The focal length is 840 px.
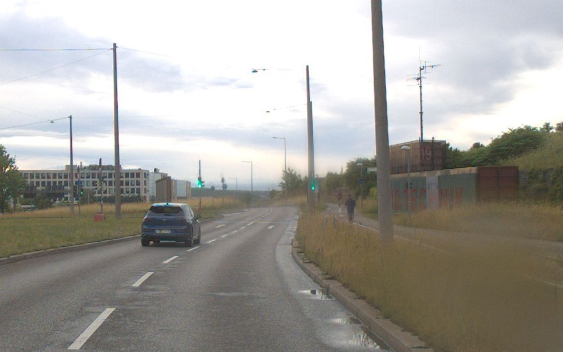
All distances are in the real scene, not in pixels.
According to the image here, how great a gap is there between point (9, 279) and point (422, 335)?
27.9ft

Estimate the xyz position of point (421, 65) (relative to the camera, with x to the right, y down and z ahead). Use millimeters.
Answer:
(11192, -8445, 68586)

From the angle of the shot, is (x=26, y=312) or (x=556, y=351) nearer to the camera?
(x=556, y=351)

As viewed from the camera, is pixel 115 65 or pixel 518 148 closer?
pixel 115 65

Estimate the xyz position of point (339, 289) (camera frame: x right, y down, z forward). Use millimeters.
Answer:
(890, 1674, 13100)

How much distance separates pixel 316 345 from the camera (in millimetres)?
8616

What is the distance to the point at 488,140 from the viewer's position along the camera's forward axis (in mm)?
65359

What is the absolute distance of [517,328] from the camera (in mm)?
7201

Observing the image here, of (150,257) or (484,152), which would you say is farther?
(484,152)

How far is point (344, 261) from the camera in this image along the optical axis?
45.9 feet

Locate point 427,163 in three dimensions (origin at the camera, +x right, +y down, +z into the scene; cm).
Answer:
(1056, -84, 6226)

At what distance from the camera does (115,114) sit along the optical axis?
2271 inches

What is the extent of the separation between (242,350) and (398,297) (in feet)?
9.53

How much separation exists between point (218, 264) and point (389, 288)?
26.4ft

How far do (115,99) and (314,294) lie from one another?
4698 cm

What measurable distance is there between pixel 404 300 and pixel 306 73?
60311mm

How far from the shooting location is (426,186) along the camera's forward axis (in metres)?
60.5

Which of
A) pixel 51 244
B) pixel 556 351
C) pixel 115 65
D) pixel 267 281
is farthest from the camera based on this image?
pixel 115 65

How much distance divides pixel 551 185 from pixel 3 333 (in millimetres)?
47005

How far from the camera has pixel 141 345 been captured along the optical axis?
8.22 meters

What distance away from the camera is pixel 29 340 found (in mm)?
8416

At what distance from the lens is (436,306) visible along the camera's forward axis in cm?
899

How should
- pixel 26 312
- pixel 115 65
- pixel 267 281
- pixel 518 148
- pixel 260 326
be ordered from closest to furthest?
pixel 260 326
pixel 26 312
pixel 267 281
pixel 115 65
pixel 518 148
